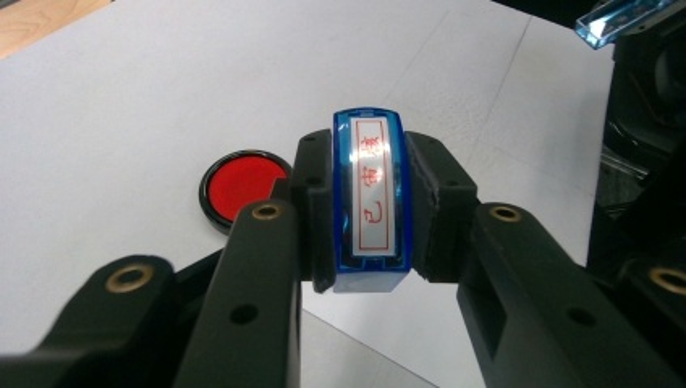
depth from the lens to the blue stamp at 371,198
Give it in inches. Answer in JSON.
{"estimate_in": 4.0}
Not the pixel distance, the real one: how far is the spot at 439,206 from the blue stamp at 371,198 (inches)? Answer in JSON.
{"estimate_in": 0.9}
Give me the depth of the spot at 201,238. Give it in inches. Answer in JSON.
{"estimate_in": 9.3}
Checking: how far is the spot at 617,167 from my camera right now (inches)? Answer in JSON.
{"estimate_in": 47.1}
